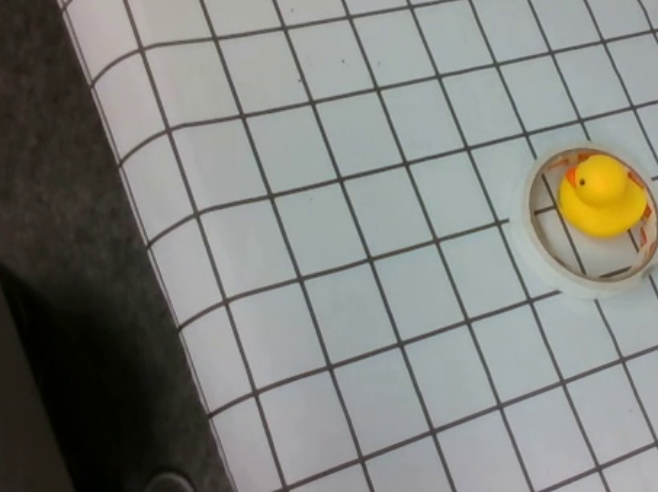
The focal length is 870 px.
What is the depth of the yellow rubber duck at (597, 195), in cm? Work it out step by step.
Real size ~ 4.7 cm
Endpoints: (570, 168), (630, 228)
Apparent size = sqrt((630 - 570)**2 + (228 - 168)**2) = 85 px
Depth = focal length * real size / apparent size = 870 * 4.7 / 85 = 48.1 cm
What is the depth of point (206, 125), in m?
0.459
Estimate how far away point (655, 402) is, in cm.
48.3
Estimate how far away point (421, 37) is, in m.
0.514
